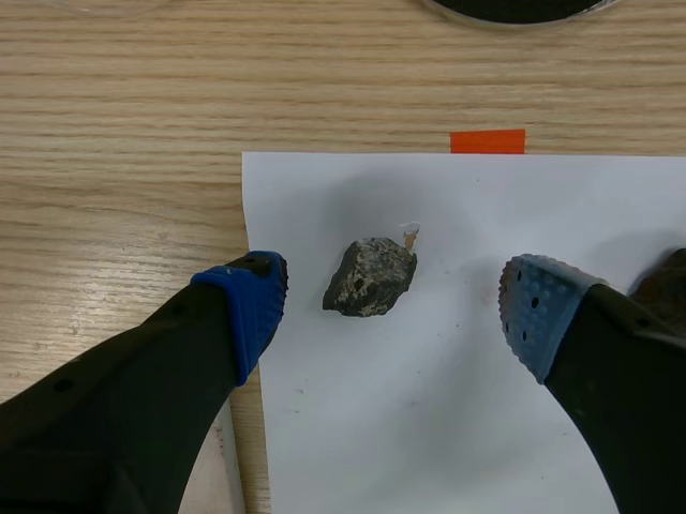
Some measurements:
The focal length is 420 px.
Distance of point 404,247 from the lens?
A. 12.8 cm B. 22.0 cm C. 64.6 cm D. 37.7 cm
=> A
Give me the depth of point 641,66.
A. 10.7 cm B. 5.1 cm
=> A
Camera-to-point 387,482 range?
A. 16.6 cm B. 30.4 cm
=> A
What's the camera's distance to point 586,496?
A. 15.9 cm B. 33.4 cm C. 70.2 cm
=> A
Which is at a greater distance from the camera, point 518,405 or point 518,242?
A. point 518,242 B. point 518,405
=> B
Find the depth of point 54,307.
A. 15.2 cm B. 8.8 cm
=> A
